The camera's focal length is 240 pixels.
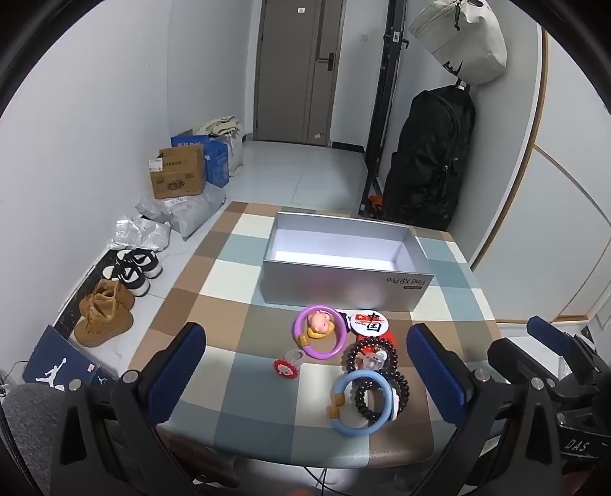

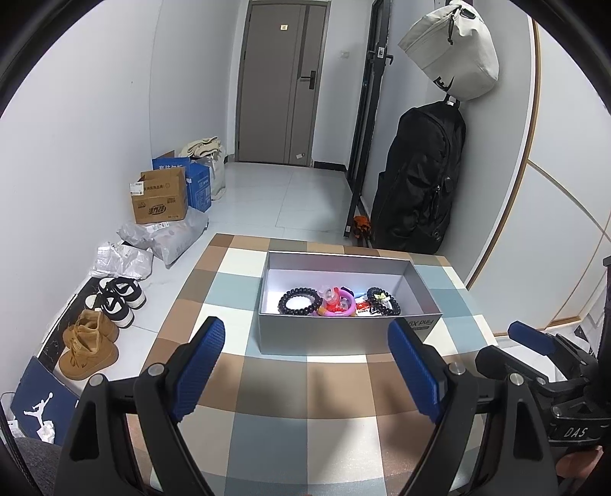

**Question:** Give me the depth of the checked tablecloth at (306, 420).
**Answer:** About 16.9 centimetres

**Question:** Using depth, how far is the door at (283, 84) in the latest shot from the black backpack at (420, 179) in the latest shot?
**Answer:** About 215.8 centimetres

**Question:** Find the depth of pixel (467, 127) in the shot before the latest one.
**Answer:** About 39.3 centimetres

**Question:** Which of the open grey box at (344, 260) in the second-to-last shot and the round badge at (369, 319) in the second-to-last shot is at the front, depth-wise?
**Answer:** The round badge

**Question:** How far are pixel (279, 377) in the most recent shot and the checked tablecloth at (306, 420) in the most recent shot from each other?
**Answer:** About 5.0 centimetres

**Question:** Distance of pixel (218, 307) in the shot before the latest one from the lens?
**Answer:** About 24.4 centimetres

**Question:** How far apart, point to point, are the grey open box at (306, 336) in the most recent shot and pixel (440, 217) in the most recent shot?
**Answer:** About 48.9 centimetres

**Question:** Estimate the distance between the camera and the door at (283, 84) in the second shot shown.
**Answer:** About 186.8 centimetres

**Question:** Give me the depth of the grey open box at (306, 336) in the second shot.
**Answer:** About 20.6 centimetres

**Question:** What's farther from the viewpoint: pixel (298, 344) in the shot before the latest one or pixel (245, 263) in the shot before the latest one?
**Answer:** Pixel (245, 263) in the shot before the latest one

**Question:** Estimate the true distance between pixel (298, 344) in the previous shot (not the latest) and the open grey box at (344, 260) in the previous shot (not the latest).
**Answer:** About 14.5 centimetres

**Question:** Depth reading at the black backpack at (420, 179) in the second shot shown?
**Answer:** About 47.4 centimetres

